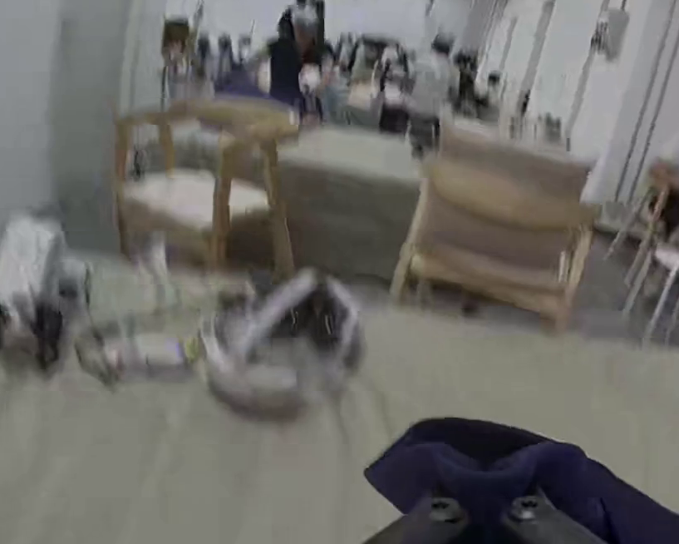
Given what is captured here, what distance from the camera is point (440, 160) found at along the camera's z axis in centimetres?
123.3

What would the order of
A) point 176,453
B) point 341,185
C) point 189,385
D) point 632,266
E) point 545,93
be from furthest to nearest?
point 545,93 > point 632,266 > point 341,185 > point 189,385 > point 176,453

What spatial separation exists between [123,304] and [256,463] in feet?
1.487

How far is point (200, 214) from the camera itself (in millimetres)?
1387

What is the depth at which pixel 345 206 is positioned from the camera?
1.950 meters

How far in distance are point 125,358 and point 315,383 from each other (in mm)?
296

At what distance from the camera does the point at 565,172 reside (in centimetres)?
105.1

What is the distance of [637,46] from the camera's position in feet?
9.086

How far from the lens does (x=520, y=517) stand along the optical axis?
0.079 metres

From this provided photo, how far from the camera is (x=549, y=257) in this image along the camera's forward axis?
124.9cm

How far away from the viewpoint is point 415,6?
253.67 inches

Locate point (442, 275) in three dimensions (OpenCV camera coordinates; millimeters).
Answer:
(307, 11, 1397)

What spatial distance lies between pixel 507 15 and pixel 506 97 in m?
1.422

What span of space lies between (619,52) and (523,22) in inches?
148.88

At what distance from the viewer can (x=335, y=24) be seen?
6713 mm

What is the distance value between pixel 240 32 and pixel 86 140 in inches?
194.86

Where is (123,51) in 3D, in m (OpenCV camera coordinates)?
(-1.606, -1.493, 2.965)

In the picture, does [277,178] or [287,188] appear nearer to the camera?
[277,178]

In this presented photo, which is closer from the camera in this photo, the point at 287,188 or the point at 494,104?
the point at 287,188

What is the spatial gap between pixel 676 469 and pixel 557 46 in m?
5.376

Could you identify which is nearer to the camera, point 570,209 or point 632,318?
point 570,209

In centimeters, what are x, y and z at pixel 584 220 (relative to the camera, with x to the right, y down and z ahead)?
(63.6, -14.3, 111.8)

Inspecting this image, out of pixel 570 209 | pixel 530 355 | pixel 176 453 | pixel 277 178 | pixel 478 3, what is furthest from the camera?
pixel 478 3
